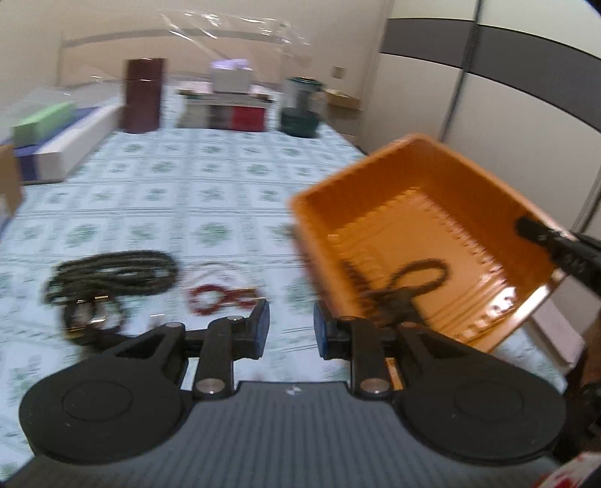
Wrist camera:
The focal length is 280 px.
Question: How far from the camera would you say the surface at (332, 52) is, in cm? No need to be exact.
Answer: 167 cm

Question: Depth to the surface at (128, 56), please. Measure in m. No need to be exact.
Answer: 1.25 m

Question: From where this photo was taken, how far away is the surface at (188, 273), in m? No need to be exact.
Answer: 0.26 m

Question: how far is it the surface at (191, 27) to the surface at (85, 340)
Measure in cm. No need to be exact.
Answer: 184 cm

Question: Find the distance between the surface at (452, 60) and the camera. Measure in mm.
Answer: 1072 mm

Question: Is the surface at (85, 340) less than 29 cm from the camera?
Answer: yes

